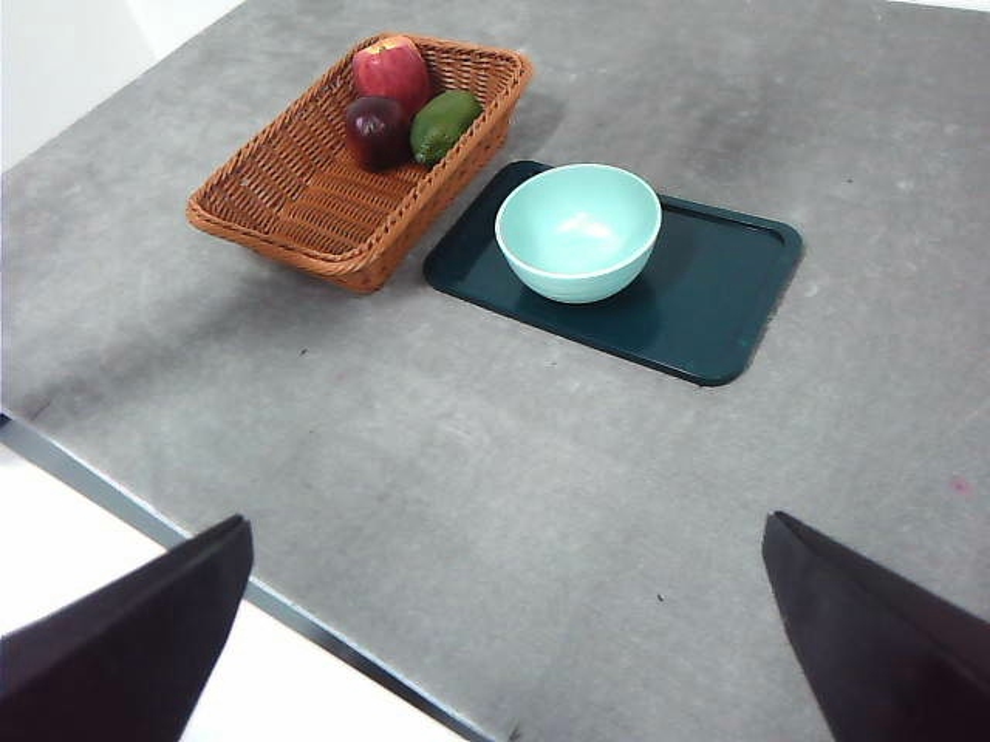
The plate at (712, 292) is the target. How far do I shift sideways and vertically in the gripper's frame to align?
15.2 centimetres to the right; 6.3 centimetres down.
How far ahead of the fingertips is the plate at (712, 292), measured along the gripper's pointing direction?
39.8 centimetres.
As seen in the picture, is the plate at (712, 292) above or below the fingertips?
Above.
